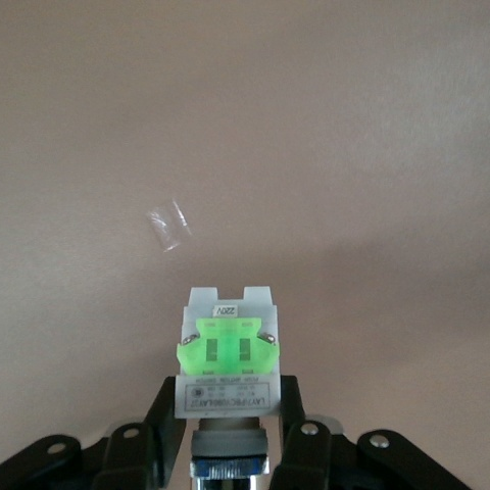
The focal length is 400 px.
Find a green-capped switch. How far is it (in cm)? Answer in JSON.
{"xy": [229, 346], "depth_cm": 14.3}
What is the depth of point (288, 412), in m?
0.129
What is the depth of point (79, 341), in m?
0.287
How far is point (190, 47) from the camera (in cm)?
25.0
